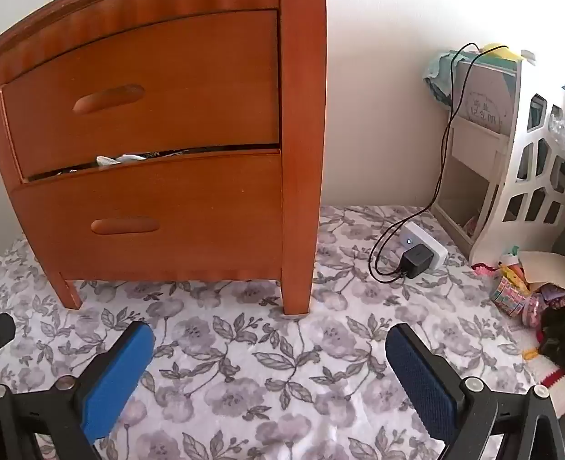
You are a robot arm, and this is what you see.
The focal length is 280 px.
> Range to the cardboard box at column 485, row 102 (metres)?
Looking through the camera, the cardboard box at column 485, row 102 is about 0.459 metres away.
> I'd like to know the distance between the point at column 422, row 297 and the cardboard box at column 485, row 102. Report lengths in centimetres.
The cardboard box at column 485, row 102 lies at a distance from the point at column 422, row 297 of about 45.9 centimetres.
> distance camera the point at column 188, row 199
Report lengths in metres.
Seen from the camera, the point at column 188, row 199 lies at a depth of 0.305 metres.
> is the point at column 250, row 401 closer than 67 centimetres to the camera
yes
